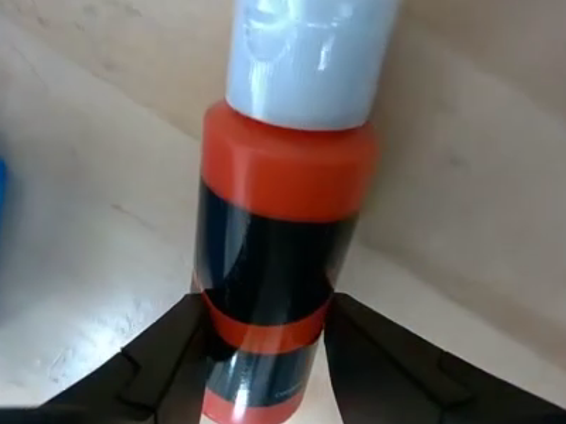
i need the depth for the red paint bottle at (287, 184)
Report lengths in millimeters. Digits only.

72

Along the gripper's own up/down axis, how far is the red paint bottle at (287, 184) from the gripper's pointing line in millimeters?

up 38

